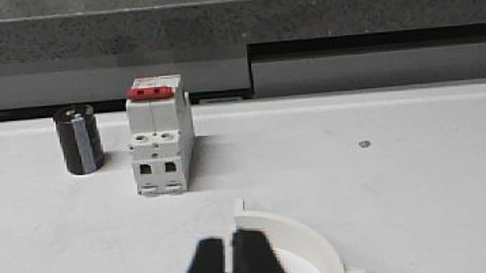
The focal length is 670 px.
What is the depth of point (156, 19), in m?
0.549
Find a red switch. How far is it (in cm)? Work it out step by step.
Location: (159, 141)
Edges: (157, 76), (166, 193)
Size in pixels = √((166 − 157)² + (193 − 76)²) = 117 px
Real size ≈ 8.3 cm
Depth = focal length × real size ÷ size in pixels = 670 × 8.3 ÷ 117 = 47.5 cm
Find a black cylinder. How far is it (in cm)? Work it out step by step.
Location: (78, 141)
Edges: (71, 107), (88, 175)
Size in pixels = √((88 − 71)² + (175 − 107)²) = 70 px
Real size ≈ 5.3 cm
Depth = focal length × real size ÷ size in pixels = 670 × 5.3 ÷ 70 = 50.7 cm
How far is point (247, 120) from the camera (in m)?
0.557
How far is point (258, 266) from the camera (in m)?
0.099
